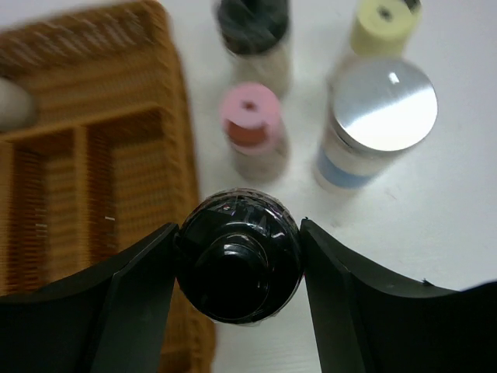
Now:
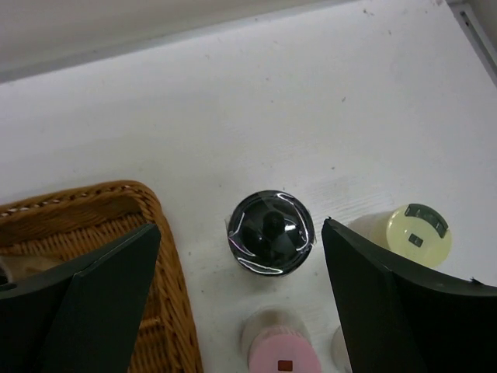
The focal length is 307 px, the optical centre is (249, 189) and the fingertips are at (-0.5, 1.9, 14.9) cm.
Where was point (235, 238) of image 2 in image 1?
[222, 11]
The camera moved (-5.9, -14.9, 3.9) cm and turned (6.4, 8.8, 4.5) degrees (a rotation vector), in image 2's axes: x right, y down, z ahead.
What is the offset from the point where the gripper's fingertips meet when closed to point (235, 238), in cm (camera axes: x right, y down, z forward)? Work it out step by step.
In image 1: (222, 11)
Lens distortion: small
With the camera's turn undone = (222, 11) rotated by (-6.4, -8.8, -4.5) degrees = (164, 54)
Parallax in y = 54 − 238 = -184 px
Pixels from centre = 54 − 189 = -135 px
Depth = (focal length × move down − pixels from centre × move ahead) ÷ parallax = (307 × (-14.9) − (-135) × 3.9) ÷ (-184) = (-4574.3 − (-526.5)) ÷ (-184) = -4047.8 ÷ (-184) = 22.0 cm
Right of the camera = (x − centre x) × depth ÷ focal length = (235 − 249) × 22.0 ÷ 307 = -1.0 cm
Down from the camera = (y − centre y) × depth ÷ focal length = (238 − 189) × 22.0 ÷ 307 = 3.5 cm
From the fingertips = (right, down, depth) − fingertips = (-1.0, 3.5, 22.0) − (-0.5, 1.9, 14.9) = (-0.5, 1.6, 7.1) cm
Between the fingers? no
